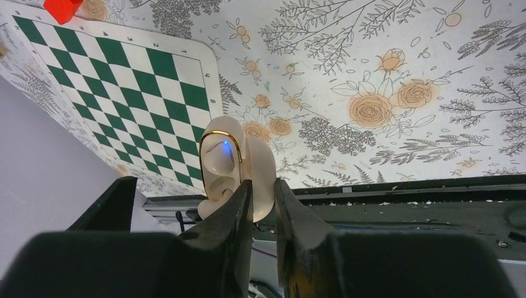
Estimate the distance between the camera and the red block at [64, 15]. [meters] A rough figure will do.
About 0.31 m

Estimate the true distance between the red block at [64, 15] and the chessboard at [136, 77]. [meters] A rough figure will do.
About 0.10 m

